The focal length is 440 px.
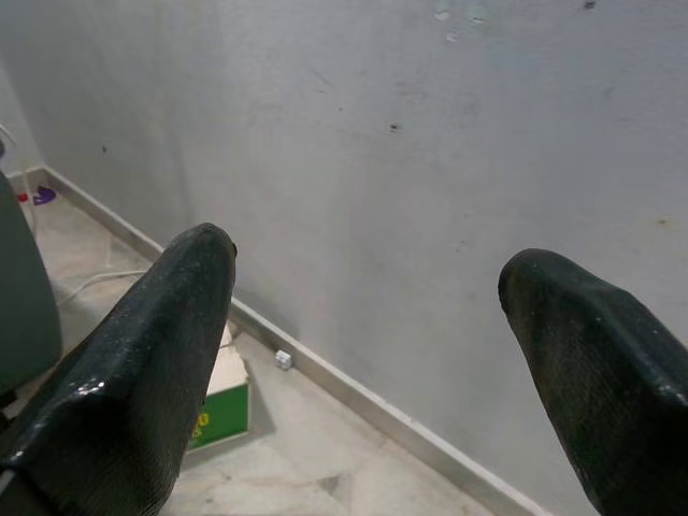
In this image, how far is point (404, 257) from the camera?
693mm

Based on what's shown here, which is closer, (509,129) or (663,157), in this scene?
(663,157)

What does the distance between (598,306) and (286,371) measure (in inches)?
40.12

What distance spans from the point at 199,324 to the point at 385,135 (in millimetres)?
571

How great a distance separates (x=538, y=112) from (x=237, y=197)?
60.6 centimetres

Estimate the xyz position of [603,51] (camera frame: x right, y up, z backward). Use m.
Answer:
(0.249, 0.199, -0.415)

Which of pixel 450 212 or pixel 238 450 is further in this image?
pixel 238 450

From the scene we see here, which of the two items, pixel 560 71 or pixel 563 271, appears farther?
pixel 560 71

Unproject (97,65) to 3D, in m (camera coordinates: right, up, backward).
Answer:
(-0.572, 0.443, -0.990)

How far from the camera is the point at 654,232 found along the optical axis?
0.460 metres

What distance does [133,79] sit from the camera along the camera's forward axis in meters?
0.927

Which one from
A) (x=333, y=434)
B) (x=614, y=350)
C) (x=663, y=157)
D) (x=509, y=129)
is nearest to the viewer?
(x=614, y=350)

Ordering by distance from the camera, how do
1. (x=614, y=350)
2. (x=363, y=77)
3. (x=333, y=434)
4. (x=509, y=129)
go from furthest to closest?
(x=333, y=434), (x=363, y=77), (x=509, y=129), (x=614, y=350)

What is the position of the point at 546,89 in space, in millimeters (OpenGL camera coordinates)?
(214, 179, -459)

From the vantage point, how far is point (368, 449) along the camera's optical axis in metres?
0.908

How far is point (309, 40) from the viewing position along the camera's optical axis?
2.030 ft

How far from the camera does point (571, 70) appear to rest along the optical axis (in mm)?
437

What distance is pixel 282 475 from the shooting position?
862 mm

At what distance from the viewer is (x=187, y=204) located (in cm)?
102.8

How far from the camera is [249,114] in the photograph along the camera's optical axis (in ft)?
2.524

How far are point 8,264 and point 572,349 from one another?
991 mm

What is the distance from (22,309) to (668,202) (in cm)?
105.3

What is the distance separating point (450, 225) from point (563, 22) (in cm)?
27.4
